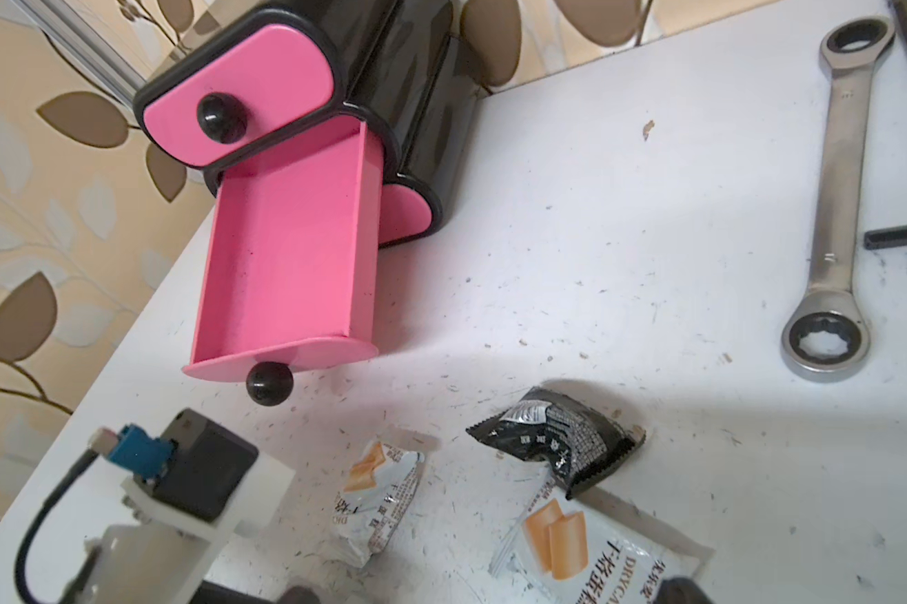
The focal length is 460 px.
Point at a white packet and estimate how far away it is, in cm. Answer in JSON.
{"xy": [379, 486], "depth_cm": 27.5}
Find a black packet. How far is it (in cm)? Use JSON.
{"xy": [548, 425], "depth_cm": 22.9}
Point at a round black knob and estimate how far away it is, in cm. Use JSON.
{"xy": [222, 116], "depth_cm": 32.1}
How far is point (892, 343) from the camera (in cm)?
20.4
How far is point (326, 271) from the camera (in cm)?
34.2
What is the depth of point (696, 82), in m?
0.346
